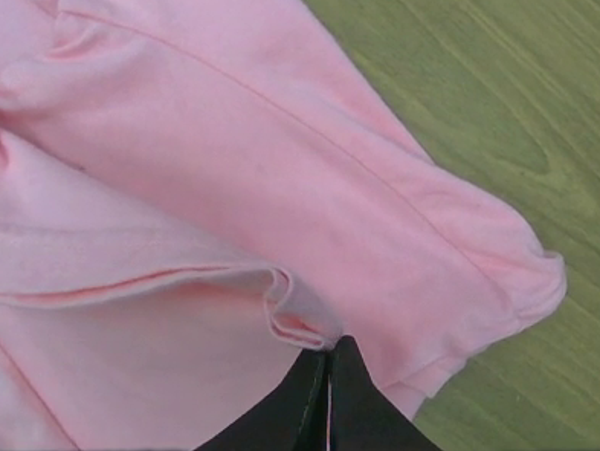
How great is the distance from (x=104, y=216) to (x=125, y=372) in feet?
0.208

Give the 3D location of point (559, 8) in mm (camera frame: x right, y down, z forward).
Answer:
(113, -94, 259)

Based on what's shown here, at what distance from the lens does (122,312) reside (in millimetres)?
240

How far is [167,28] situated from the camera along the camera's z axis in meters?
0.244

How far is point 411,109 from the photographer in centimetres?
25.5

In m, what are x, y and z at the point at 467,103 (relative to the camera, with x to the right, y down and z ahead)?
(0.072, -0.052, 0.257)

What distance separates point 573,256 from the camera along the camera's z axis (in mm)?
260

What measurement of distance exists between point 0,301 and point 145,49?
110 millimetres

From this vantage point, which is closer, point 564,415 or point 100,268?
point 100,268

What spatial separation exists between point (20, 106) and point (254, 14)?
0.095 metres

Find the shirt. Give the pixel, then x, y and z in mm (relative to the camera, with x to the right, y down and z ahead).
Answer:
(168, 159), at (-51, -25, 245)

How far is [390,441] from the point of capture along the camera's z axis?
3.17 inches

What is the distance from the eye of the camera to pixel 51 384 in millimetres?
242

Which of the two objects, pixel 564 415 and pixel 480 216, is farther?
pixel 564 415

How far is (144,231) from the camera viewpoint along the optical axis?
225 millimetres

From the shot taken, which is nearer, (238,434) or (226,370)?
(238,434)

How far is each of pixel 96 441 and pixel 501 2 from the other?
0.248 m

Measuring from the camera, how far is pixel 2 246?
0.756ft
